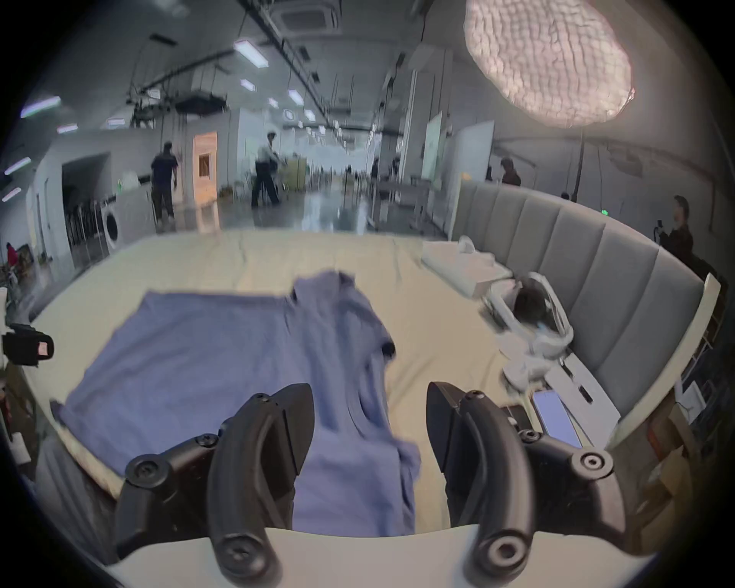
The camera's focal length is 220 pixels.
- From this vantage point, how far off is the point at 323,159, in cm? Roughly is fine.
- Maybe 597 cm.
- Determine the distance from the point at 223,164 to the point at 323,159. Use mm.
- Somewhere around 3277 mm.
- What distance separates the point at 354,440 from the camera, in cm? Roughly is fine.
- Depth: 25 cm.
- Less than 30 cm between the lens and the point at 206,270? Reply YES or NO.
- NO
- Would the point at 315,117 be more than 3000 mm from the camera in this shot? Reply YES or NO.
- YES
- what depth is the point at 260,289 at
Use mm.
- The camera is 524 mm from the point at 260,289.
